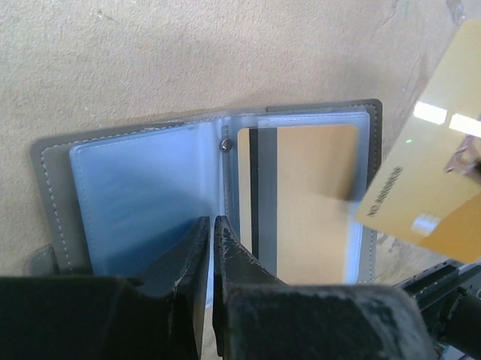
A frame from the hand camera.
<question>Relative to the hand, does the gold rectangular credit card at (421, 200) fall on the left or right?</question>
<answer>Right</answer>
